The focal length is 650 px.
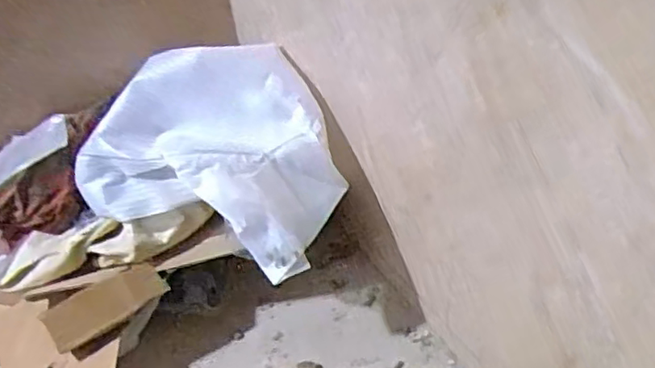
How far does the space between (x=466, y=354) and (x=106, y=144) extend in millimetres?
544

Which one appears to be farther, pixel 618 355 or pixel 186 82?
pixel 186 82

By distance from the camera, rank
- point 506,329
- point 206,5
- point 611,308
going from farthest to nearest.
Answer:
point 206,5
point 506,329
point 611,308

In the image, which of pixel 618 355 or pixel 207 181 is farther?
pixel 207 181

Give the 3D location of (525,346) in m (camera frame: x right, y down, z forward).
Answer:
(0.237, 0.195, 0.775)

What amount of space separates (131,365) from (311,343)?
0.239m

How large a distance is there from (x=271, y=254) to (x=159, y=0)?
1.651ft

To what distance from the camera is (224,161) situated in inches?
31.44

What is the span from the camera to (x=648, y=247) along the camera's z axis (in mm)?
471

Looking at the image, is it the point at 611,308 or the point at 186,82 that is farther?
the point at 186,82

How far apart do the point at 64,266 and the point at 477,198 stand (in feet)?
1.858

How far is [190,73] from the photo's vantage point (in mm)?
849

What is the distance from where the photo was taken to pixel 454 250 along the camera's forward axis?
0.808 metres

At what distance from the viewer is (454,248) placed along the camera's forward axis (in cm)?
80.7

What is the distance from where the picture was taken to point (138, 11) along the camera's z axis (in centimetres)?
107.3

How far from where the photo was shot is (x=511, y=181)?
674mm

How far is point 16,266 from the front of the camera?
895mm

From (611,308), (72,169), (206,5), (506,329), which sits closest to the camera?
(611,308)

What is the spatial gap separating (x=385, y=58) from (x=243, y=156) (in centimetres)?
21.2

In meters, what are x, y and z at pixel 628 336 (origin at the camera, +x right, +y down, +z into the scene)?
(0.244, 0.123, 0.524)

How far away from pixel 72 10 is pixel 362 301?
0.692 m

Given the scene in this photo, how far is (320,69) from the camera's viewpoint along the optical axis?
85.0 centimetres

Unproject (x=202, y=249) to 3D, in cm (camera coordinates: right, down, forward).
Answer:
(-16.8, 8.8, 86.9)
